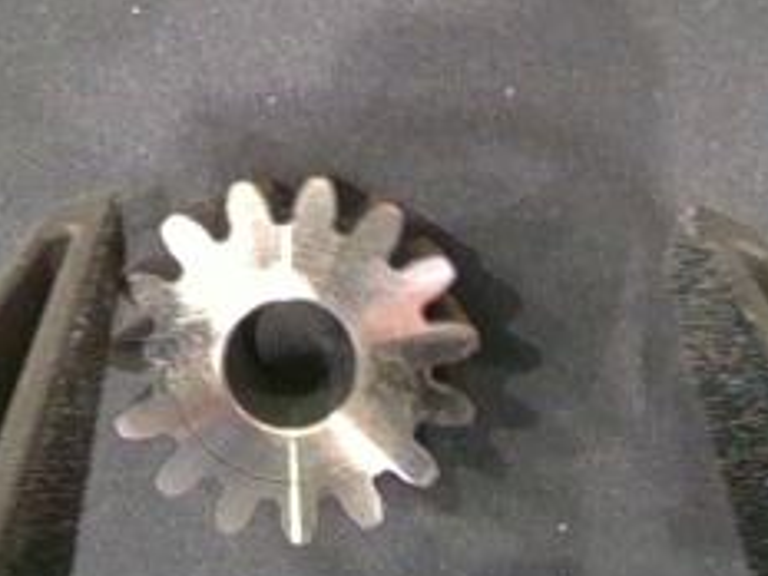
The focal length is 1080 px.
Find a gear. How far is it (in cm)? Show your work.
Pixel: (266, 398)
Endpoints: (284, 527), (316, 181)
Size in pixels = √((316 − 284)² + (527 − 181)²) = 347 px
True size ≈ 4.0 cm
Depth = focal length × true size / size in pixels = 1080 × 4.0 / 347 = 12.4 cm
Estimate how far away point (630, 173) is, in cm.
14.1
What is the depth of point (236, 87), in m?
0.14
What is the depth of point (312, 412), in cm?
12.6
